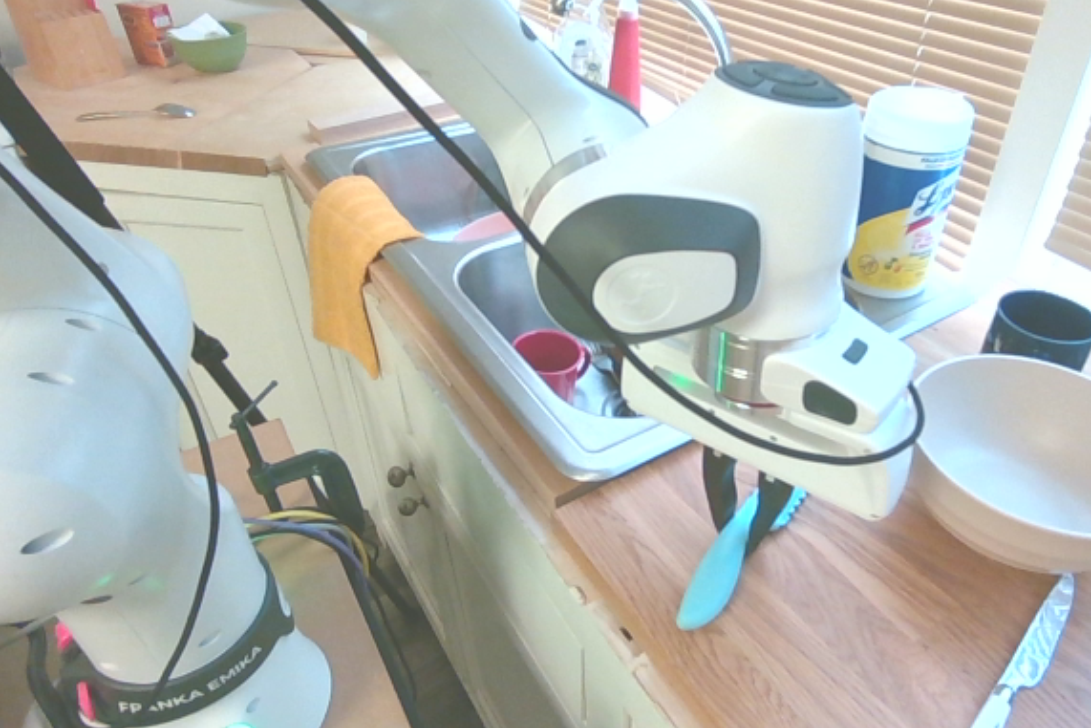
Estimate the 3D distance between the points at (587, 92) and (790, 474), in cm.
26.7
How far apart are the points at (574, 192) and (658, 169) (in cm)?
4.1
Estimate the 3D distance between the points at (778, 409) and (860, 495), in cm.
7.0
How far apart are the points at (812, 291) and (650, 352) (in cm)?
13.9
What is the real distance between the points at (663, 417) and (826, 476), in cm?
12.2
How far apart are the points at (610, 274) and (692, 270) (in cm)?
3.9
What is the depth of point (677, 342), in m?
0.49
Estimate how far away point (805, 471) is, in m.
0.47
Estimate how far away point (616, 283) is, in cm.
35.5
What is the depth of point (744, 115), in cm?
34.8
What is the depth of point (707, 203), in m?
0.35
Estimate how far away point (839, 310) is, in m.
0.42
